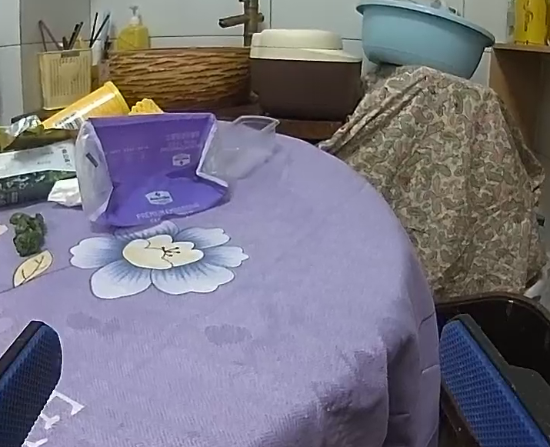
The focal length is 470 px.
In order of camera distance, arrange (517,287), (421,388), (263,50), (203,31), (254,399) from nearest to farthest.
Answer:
1. (254,399)
2. (421,388)
3. (263,50)
4. (517,287)
5. (203,31)

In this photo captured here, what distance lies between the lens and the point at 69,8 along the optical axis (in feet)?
3.914

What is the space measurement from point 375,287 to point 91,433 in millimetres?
214

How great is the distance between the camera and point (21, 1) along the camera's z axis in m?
0.962

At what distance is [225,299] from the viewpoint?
0.305 meters

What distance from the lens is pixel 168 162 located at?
1.466 ft

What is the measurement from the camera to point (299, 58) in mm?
886

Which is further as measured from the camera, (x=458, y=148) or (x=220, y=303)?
(x=458, y=148)

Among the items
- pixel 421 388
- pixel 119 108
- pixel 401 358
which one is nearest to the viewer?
pixel 401 358

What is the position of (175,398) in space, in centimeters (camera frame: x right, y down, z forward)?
(-4.7, 8.5, 21.6)

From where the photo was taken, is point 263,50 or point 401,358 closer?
point 401,358

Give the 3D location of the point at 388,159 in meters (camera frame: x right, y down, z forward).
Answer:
(0.233, -0.129, 0.949)

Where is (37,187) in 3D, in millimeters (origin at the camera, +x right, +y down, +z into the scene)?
(-238, -34, 432)

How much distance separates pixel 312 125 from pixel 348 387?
0.765m

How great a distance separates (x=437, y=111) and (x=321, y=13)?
0.572 metres

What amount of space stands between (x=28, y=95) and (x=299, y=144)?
2.741 ft

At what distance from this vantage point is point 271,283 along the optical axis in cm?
32.6

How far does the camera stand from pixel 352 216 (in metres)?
0.446

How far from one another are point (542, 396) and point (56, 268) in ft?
1.071

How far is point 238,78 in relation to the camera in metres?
1.053

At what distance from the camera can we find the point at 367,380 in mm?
249

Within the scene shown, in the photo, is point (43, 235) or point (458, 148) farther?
point (458, 148)

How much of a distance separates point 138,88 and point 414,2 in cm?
65.7
